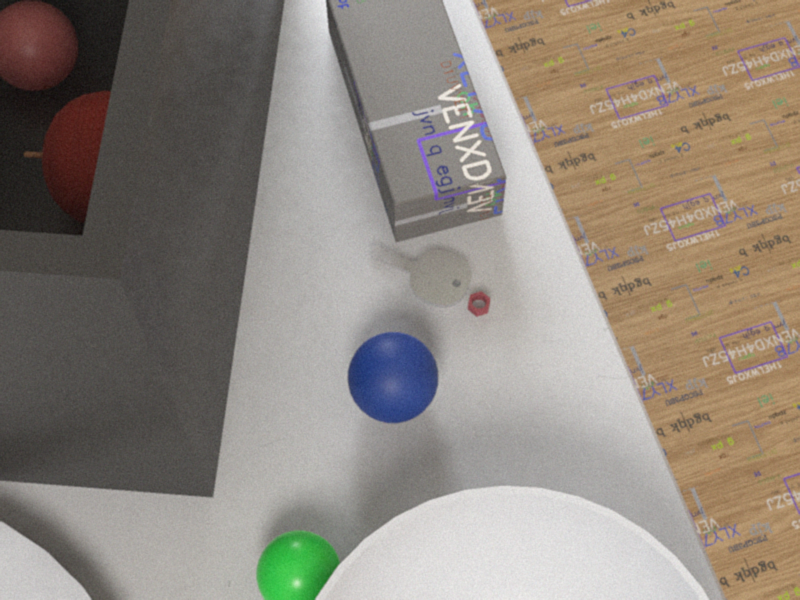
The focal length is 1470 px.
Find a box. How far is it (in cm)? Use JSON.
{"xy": [417, 114], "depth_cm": 67.4}
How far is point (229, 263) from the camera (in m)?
0.64
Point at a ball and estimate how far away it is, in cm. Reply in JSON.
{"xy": [36, 45], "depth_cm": 68.9}
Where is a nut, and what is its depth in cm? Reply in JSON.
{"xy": [479, 297], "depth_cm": 67.4}
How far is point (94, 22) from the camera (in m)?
0.74
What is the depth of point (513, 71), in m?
1.63
